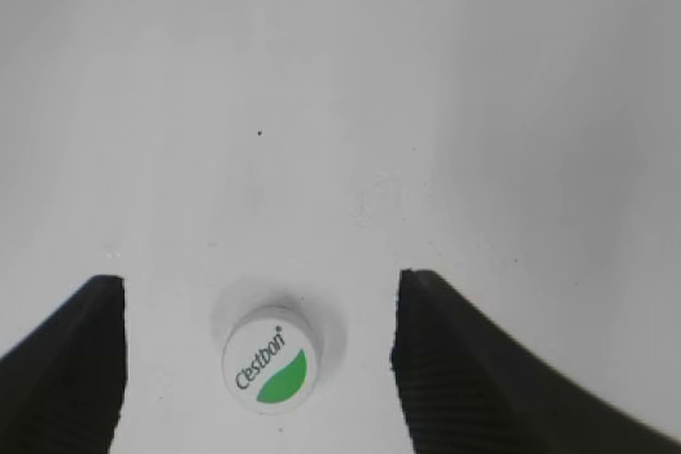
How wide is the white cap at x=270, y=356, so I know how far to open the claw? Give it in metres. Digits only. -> 0.03
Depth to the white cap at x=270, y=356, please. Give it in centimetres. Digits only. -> 20
